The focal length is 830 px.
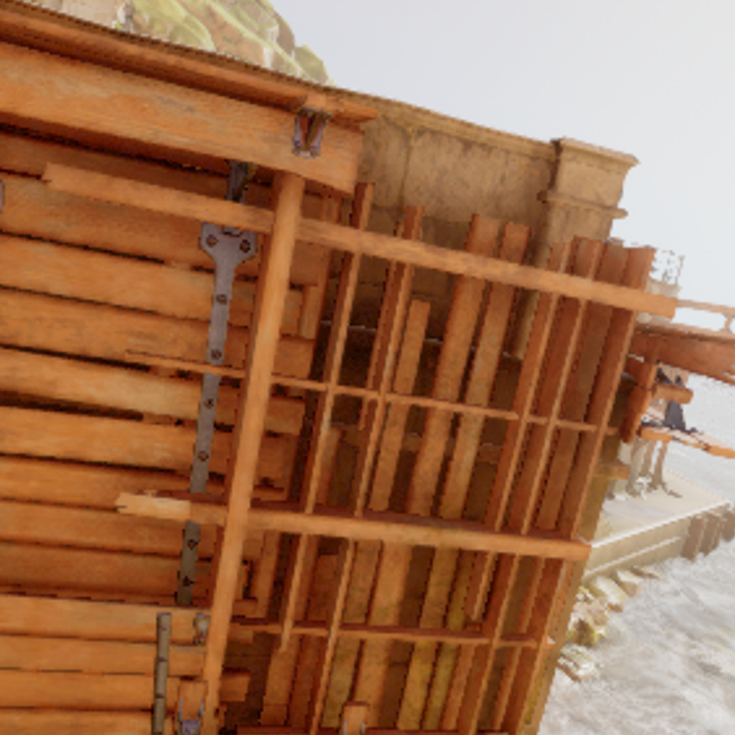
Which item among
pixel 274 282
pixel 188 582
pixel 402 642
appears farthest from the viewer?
pixel 402 642

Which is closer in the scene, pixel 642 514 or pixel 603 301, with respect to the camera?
pixel 603 301

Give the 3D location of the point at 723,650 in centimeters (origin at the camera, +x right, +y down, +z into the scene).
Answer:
(872, 701, 1991)

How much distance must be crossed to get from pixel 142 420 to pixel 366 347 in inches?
63.3

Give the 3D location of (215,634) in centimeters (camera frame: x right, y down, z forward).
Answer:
(-104, 182, 539)

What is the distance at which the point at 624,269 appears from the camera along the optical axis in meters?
6.26

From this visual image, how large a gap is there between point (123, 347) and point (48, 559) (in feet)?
4.87

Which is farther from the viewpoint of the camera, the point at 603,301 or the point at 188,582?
the point at 603,301

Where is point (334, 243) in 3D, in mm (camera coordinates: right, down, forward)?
(-212, -718, 5319)

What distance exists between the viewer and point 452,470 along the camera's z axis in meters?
6.10

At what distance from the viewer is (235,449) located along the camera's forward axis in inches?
209

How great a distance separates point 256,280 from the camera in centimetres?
543

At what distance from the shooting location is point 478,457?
20.2ft

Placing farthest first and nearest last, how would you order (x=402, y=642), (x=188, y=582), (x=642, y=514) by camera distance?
(x=642, y=514), (x=402, y=642), (x=188, y=582)

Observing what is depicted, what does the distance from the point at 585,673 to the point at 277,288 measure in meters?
13.7

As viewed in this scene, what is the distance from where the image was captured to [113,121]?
467 cm

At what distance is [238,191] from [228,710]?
3.72m

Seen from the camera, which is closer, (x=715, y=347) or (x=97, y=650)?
(x=97, y=650)

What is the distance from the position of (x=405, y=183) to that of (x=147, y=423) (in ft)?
7.73

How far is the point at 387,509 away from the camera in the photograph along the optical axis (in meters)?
6.12

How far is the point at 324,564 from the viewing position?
233 inches

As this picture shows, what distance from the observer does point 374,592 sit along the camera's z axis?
6.07m

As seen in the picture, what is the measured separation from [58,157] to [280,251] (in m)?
1.37
